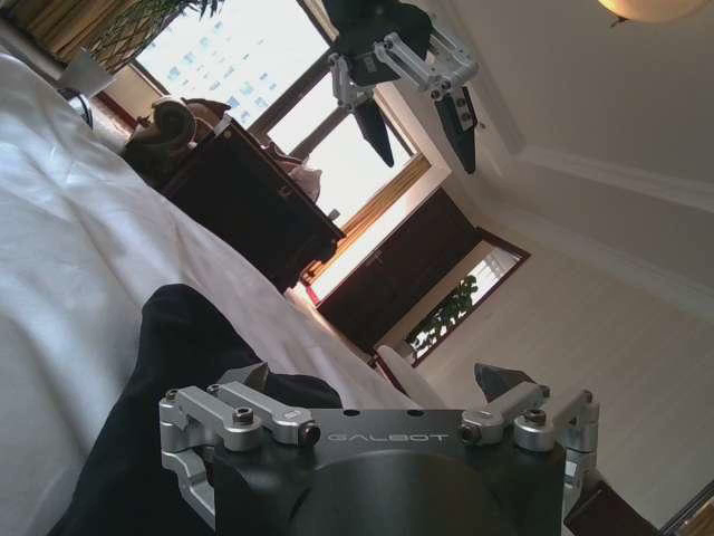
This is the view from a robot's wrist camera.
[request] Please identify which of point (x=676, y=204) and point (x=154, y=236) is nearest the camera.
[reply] point (x=154, y=236)
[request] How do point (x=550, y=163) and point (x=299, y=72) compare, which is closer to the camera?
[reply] point (x=550, y=163)
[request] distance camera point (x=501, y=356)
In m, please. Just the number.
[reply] 4.03
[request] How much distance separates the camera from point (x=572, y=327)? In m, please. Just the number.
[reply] 3.78
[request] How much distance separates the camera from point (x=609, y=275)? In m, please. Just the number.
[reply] 3.87
